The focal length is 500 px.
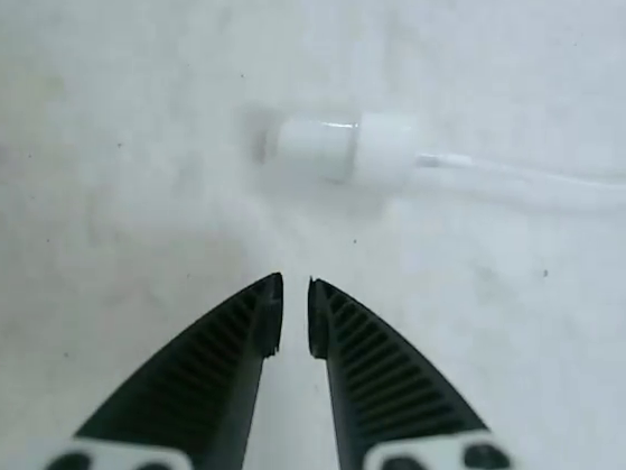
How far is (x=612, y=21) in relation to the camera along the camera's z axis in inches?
6.71

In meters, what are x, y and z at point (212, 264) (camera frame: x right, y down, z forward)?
(-0.033, 0.010, 0.165)

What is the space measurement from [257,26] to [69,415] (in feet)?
0.459

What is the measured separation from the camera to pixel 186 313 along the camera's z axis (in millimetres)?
165

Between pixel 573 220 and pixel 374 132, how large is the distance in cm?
7.2

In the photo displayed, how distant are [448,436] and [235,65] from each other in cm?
13.2

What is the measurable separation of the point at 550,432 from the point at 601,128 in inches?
4.01

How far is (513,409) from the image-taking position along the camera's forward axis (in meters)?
0.163

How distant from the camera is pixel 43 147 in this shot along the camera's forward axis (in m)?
0.167

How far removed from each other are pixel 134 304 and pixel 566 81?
0.161 meters

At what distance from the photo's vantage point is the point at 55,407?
0.535 feet

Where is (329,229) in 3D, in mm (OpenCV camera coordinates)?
(6, -2, 166)

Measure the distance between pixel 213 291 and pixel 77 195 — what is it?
0.054 m

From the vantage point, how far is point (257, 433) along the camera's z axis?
164 millimetres

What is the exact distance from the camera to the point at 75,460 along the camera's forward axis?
0.076 meters

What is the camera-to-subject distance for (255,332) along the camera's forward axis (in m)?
0.116

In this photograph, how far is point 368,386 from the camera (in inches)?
3.86

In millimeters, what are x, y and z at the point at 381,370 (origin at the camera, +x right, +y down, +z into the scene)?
(14, 28, 102)
